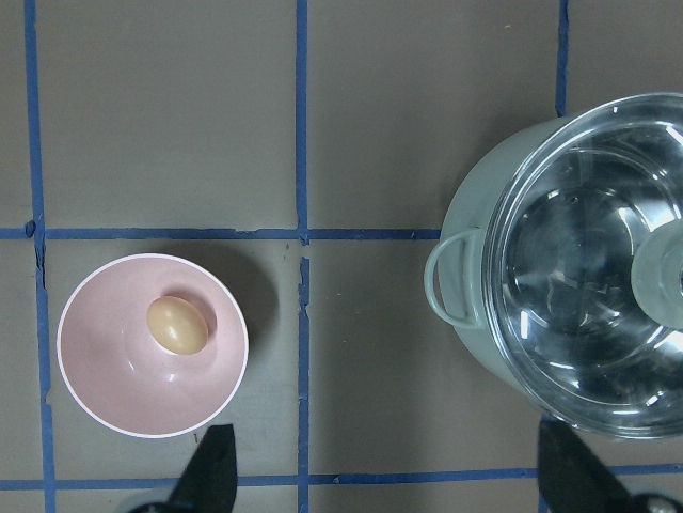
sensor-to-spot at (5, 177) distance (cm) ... 44.3
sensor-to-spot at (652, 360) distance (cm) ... 41.0
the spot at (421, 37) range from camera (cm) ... 45.4
